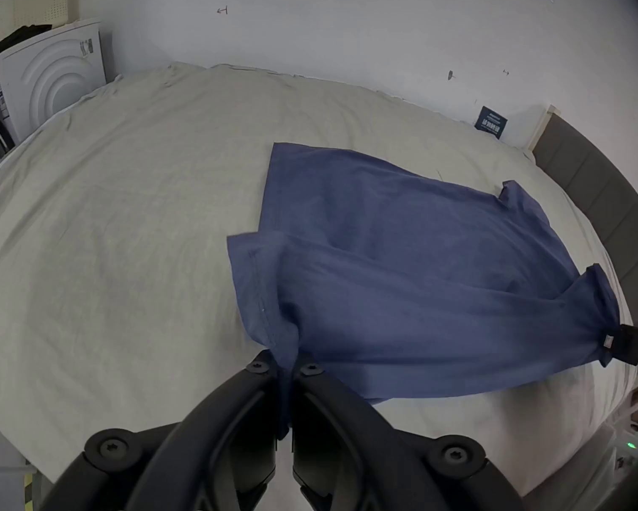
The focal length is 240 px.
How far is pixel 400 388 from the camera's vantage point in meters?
0.159

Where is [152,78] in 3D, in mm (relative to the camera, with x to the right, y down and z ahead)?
(-561, -620, 543)

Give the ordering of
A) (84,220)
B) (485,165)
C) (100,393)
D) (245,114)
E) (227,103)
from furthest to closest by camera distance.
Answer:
1. (485,165)
2. (227,103)
3. (245,114)
4. (84,220)
5. (100,393)

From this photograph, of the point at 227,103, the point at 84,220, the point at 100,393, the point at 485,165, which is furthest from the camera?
the point at 485,165

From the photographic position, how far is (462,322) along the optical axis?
20.0 centimetres

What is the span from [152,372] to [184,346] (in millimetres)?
35

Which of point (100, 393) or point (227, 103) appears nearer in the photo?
point (100, 393)

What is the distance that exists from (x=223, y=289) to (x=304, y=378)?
14.0cm

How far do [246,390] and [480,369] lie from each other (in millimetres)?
214

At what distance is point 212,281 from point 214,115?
36.2 centimetres

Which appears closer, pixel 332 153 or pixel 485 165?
pixel 332 153

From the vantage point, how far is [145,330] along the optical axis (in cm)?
15.5

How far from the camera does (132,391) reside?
124 mm

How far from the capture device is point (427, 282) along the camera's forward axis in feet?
0.705

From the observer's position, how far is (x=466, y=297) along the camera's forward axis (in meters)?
0.218

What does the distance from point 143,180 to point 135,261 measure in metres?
0.132

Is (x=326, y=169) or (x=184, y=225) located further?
(x=326, y=169)

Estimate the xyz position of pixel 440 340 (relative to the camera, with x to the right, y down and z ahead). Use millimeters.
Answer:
(105, 73, 184)

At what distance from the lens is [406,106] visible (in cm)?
72.2

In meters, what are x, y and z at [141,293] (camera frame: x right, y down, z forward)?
(-0.154, 0.035, 0.171)

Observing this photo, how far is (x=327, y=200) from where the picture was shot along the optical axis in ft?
0.818

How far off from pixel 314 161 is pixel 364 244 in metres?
0.133

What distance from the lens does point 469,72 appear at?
2.368 feet
